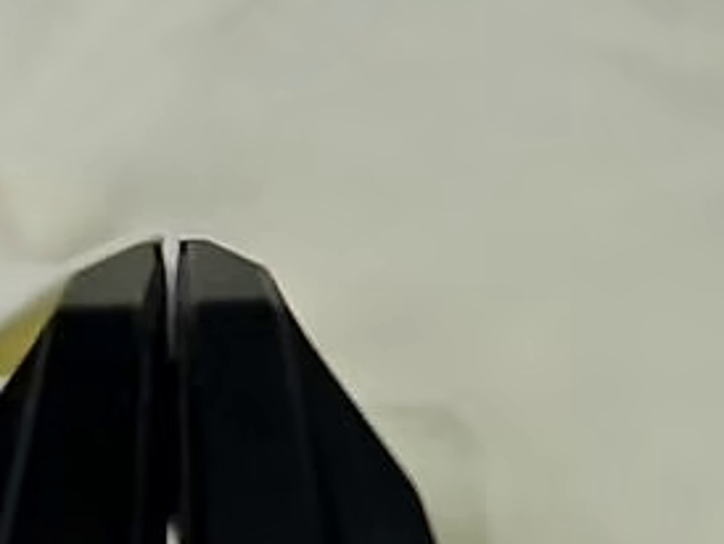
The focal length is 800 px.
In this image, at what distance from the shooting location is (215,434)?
6.4cm

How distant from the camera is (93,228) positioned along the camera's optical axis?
189mm

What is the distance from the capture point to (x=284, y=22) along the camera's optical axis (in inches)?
9.11

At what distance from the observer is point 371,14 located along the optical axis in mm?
243

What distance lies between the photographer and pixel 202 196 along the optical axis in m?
0.202

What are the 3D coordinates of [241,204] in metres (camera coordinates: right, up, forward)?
(-0.031, 0.018, 0.204)

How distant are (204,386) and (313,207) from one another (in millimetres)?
145

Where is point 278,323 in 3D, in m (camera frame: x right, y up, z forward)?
(-0.008, -0.005, 0.074)

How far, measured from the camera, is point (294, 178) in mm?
212

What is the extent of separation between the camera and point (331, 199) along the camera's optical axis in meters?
0.213

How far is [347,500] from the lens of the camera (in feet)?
0.207

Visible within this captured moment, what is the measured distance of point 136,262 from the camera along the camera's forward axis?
0.283ft

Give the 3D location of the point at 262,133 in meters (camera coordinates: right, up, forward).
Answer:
(-0.027, 0.038, 0.214)
